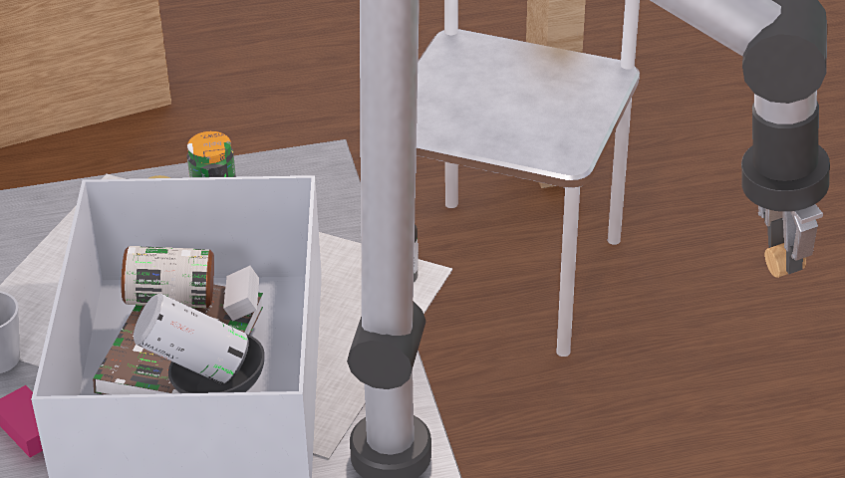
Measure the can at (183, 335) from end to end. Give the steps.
Actual size ≈ 13.1 cm
Endpoints: (140, 315), (242, 362)
Apparent size = sqrt((242 - 140)^2 + (362 - 315)^2) = 112 px
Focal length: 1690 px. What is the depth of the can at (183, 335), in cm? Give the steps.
Depth = focal length * actual size / apparent size = 1690 * 13.1 / 112 = 197.7 cm
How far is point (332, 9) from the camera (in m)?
4.476
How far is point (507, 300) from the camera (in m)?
3.569
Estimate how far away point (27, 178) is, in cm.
391.8
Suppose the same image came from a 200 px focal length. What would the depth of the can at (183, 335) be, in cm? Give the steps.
Depth = focal length * actual size / apparent size = 200 * 13.1 / 112 = 23.4 cm
